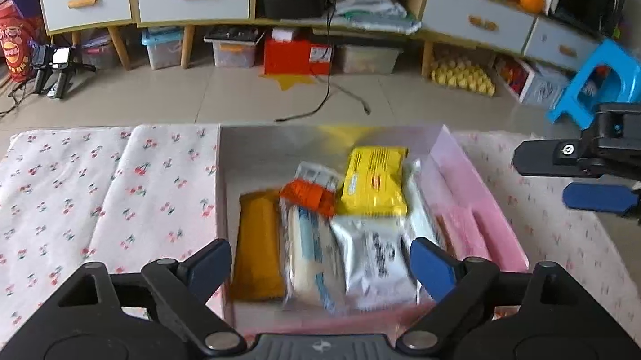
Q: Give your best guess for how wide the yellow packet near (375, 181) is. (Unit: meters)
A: Around 0.055 meters
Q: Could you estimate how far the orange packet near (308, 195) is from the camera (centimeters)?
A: Around 28.9 centimeters
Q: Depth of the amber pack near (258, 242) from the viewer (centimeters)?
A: Around 25.5 centimeters
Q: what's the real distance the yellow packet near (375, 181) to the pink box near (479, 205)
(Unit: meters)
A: Around 0.113 meters
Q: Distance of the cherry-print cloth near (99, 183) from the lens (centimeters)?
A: Around 29.0 centimeters
